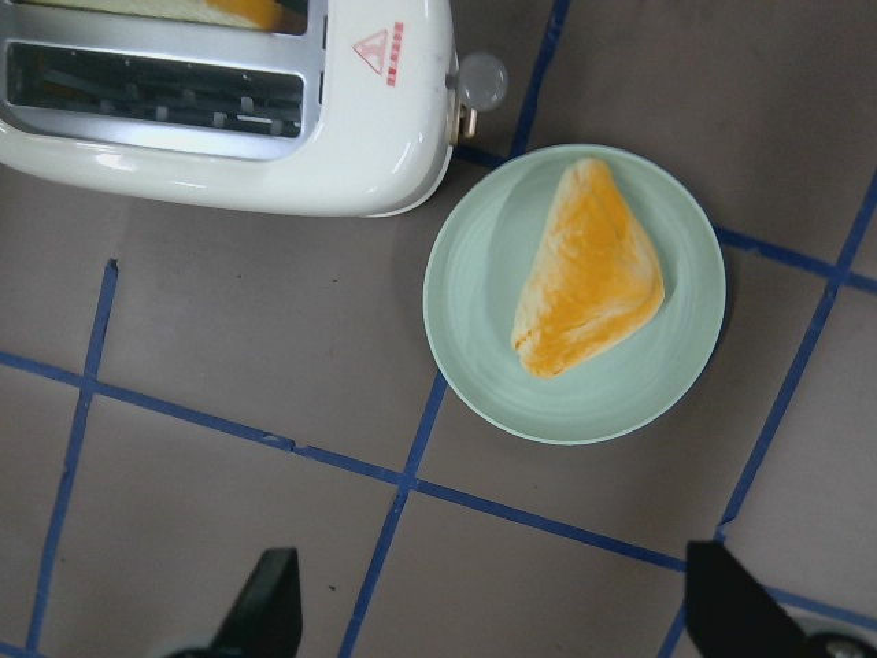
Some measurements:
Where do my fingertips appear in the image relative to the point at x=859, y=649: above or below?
In the image, the fingertips are above the point at x=859, y=649.

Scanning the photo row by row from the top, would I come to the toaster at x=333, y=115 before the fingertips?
Yes.

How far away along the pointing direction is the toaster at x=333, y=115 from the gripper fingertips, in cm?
Approximately 12.5 centimeters.

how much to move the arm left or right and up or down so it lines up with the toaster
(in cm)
You'd go 5.9 centimeters to the left and 13.9 centimeters up.

